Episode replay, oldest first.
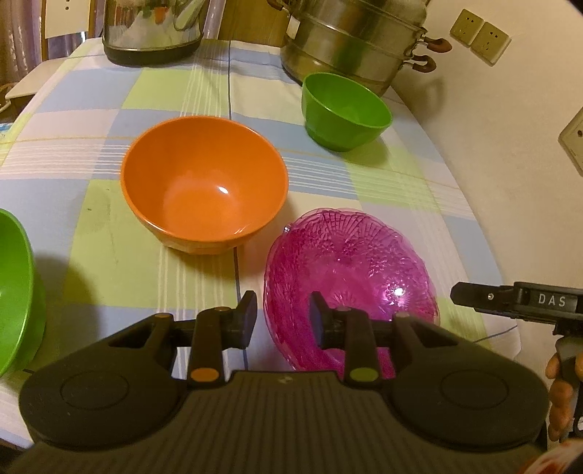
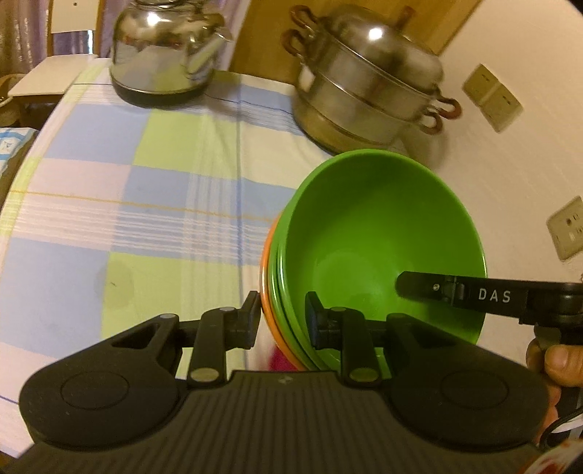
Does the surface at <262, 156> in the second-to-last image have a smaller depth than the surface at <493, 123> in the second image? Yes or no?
yes
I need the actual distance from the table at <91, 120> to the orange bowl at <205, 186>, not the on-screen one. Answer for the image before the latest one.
22.5 centimeters
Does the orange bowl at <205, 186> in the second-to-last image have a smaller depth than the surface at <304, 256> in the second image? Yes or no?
no
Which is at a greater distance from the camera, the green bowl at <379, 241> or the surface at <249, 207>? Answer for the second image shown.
the surface at <249, 207>
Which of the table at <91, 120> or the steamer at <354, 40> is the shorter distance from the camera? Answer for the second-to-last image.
the table
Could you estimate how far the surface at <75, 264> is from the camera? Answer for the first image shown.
20.4 centimeters
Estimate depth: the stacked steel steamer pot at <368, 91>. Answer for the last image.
40.3 centimeters
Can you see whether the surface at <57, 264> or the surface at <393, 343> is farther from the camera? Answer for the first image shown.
the surface at <57, 264>
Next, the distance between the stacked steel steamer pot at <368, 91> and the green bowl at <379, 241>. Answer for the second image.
32.8 centimeters
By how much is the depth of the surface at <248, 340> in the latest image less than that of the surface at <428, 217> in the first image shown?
29.4 centimeters
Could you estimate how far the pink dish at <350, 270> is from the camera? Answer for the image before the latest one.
27.6 centimeters
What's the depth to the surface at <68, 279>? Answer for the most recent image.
25.2 centimeters
